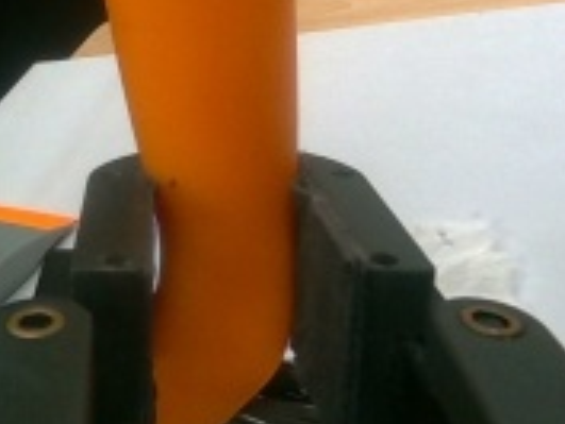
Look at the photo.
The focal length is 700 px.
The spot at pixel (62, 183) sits 440 mm from the camera.
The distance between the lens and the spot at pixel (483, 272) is 270 mm.
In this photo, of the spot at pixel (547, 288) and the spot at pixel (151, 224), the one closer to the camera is the spot at pixel (151, 224).
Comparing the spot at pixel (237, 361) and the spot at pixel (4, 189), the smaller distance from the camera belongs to the spot at pixel (237, 361).
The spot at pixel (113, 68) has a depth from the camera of 531 mm.
